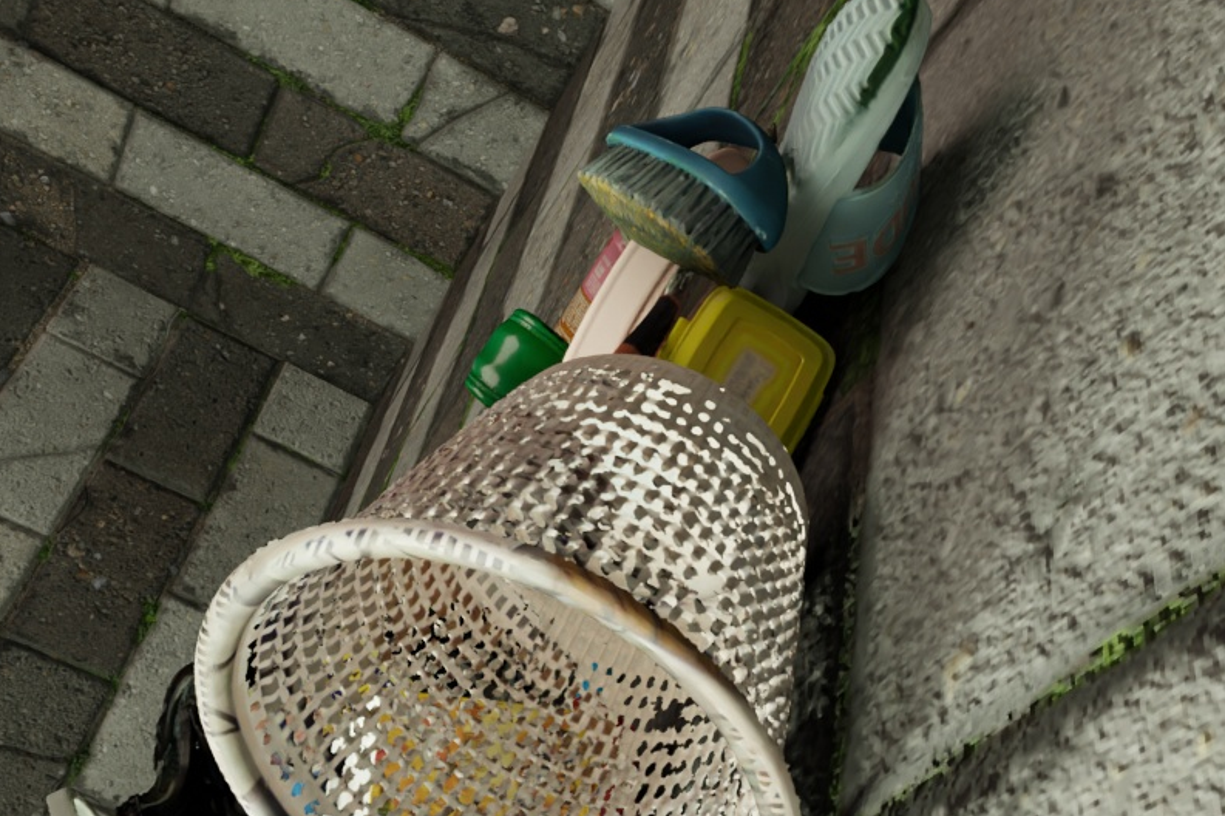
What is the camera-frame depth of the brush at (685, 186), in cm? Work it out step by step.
Opposite edges: (579, 182), (787, 182)
Physical span parallel to the image plane ≈ 9.6 cm
Apparent span = 787 − 579 = 208 px
Focal length ≈ 1420 px
Depth = focal length × physical span / apparent span = 1420 × 9.6 / 208 = 65.5 cm
